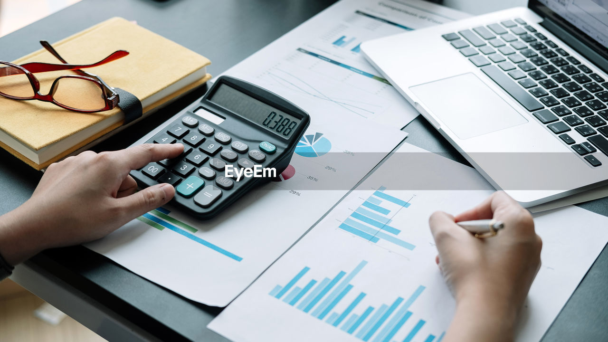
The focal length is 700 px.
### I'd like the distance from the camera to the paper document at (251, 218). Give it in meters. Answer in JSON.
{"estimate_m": 0.613}

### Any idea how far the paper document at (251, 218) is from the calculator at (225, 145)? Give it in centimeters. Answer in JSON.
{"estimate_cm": 7.7}

